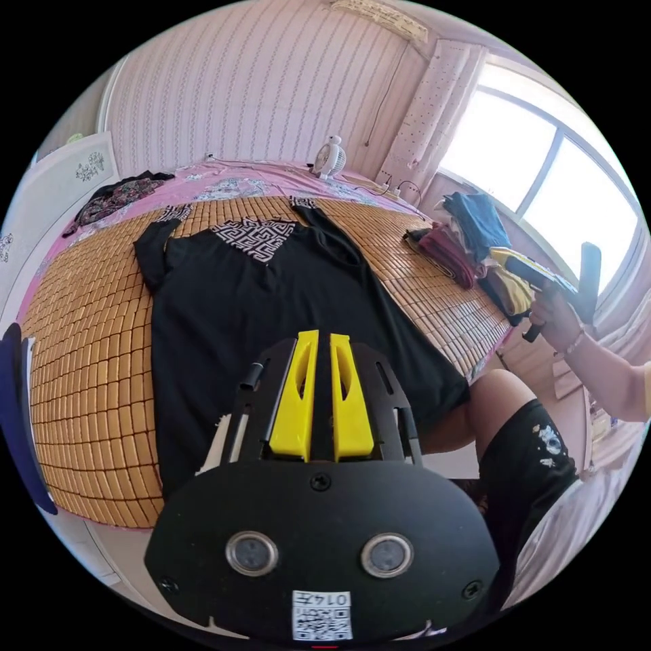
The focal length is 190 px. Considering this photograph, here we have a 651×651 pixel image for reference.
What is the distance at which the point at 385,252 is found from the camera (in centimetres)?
59.8

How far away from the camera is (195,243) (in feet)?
1.230

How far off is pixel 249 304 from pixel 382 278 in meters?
0.347

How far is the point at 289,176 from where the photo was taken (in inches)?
38.03

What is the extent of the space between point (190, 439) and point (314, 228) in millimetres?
592

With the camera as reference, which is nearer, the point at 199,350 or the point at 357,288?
the point at 199,350

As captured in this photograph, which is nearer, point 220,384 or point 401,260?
point 220,384

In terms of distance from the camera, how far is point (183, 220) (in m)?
0.452

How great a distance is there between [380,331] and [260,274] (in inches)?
10.85

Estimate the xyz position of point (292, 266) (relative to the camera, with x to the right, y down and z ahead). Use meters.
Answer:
(-0.082, -0.152, 0.422)

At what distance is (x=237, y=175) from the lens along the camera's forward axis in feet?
2.821

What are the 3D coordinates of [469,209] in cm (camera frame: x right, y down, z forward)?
(53.9, -46.4, 51.4)

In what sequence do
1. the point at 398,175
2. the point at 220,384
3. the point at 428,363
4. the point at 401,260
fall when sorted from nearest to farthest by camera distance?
1. the point at 220,384
2. the point at 428,363
3. the point at 401,260
4. the point at 398,175

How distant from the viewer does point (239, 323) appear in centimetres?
30.4

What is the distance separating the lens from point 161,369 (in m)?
0.213

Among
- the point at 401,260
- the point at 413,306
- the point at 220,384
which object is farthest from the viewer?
the point at 401,260

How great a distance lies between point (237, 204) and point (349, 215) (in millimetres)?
458

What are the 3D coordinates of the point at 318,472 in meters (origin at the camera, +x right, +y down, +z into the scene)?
(-0.003, 0.042, 0.048)

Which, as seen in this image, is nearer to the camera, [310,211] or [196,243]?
[196,243]

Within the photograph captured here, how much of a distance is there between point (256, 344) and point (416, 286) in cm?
46.7

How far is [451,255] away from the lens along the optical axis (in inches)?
23.83

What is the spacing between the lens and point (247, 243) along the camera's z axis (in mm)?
431

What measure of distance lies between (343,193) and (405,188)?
1155 millimetres
